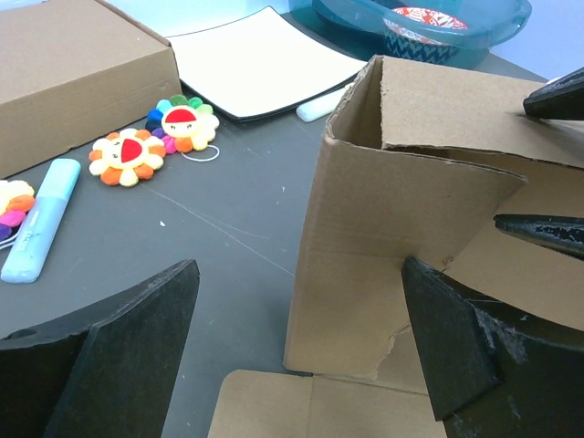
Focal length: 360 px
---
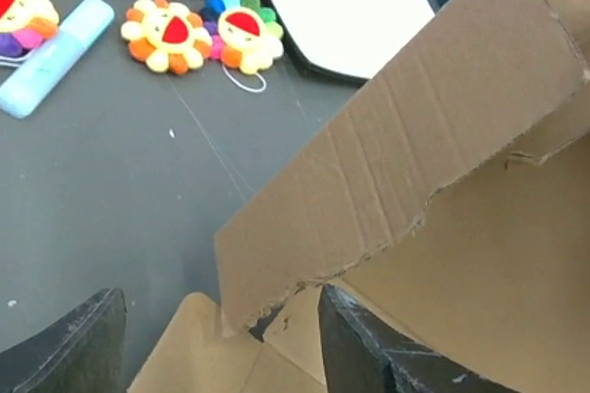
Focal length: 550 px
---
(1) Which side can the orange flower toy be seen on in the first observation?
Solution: left
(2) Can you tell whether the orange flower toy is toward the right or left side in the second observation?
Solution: left
